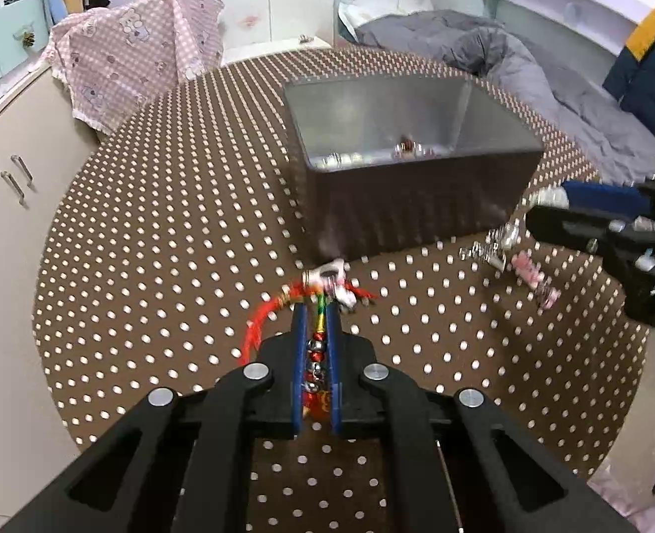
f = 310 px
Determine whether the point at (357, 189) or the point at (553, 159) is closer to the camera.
the point at (357, 189)
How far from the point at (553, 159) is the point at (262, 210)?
about 29.3cm
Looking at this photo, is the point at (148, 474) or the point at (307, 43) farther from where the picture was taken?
the point at (307, 43)
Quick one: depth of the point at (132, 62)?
about 68.0cm
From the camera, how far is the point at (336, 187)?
about 12.5cm
